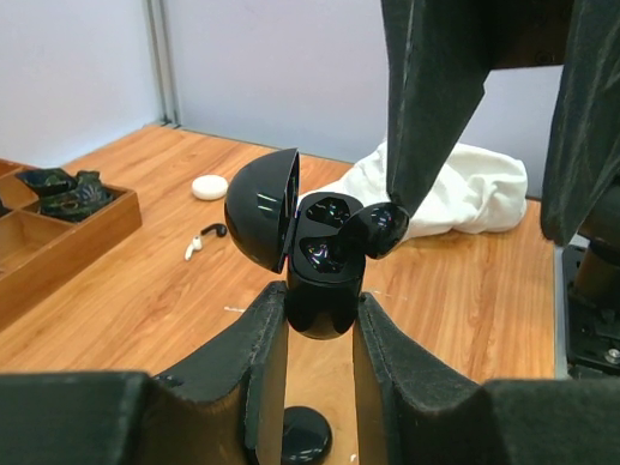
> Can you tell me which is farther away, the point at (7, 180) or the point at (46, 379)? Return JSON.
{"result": "point at (7, 180)"}
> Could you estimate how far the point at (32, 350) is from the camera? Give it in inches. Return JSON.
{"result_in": 16.3}
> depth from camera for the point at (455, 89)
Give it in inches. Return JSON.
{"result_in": 5.9}
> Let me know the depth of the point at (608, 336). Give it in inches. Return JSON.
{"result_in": 16.7}
